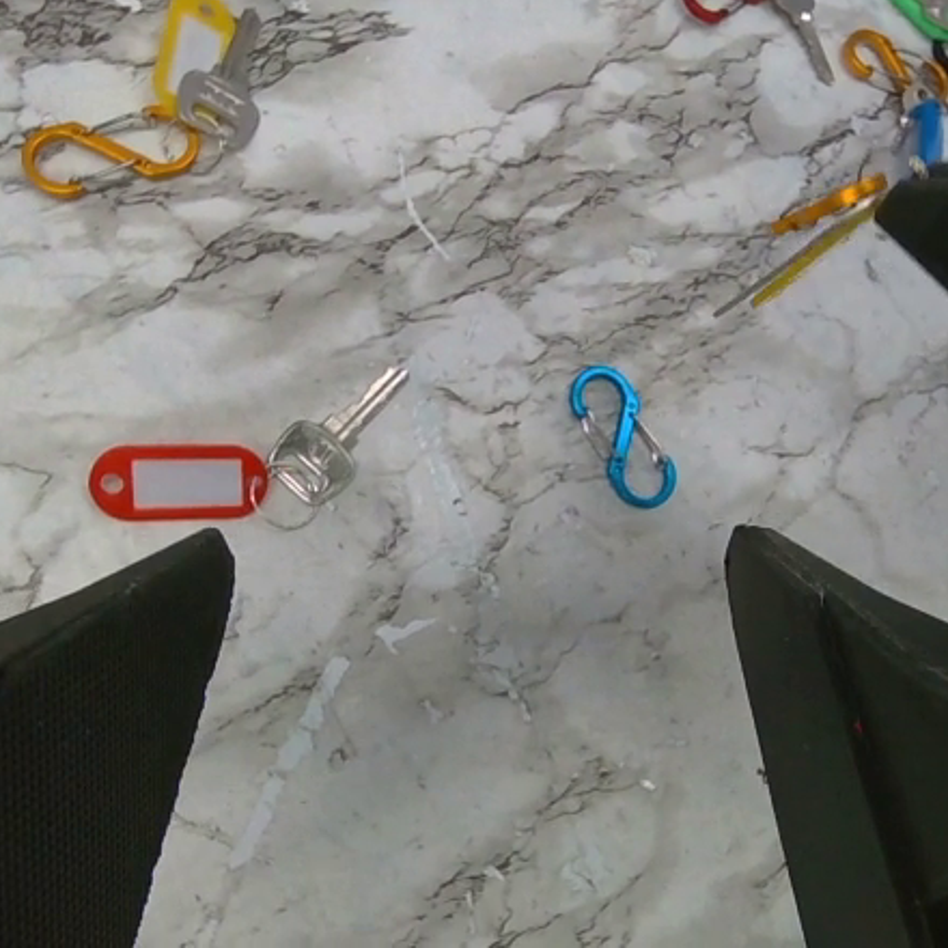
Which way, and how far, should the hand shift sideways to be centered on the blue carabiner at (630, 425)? 4.5 cm to the right
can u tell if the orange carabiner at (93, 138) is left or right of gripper Left
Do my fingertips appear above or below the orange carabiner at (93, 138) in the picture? Below
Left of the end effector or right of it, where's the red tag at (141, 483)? Left
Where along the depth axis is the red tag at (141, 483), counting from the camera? 24.1 cm
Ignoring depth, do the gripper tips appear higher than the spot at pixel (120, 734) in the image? Yes
